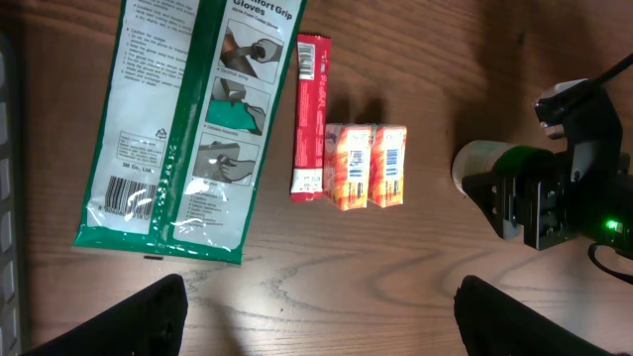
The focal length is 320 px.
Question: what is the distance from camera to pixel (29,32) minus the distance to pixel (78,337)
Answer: 18 centimeters

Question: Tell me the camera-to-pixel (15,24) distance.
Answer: 24 centimeters

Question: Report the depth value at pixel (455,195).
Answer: 38 centimeters

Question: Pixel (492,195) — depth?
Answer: 31 centimeters

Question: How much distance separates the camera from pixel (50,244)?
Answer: 27 centimeters

